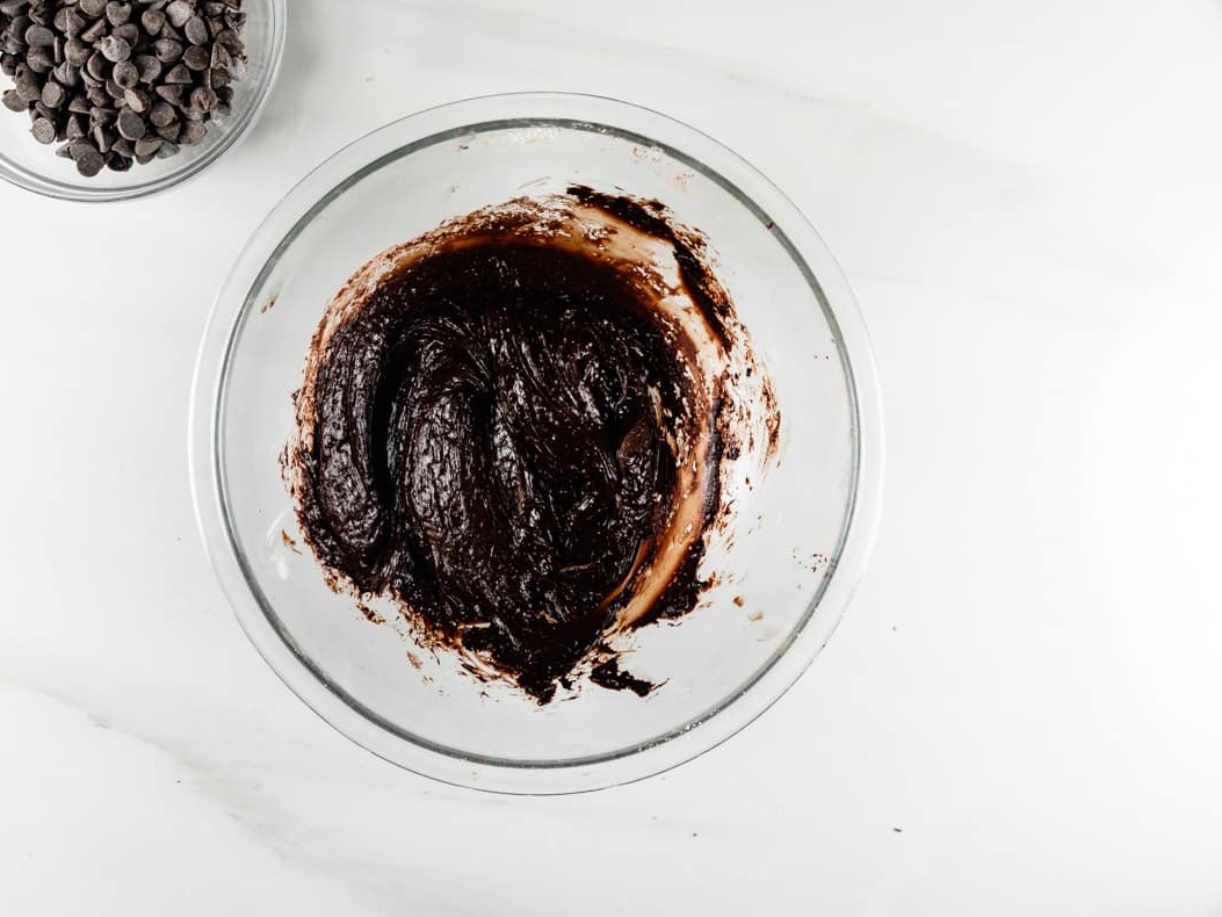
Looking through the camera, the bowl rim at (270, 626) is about 0.337 meters away.
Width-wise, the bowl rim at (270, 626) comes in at 0.243 meters.
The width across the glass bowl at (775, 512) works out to 0.244 meters.
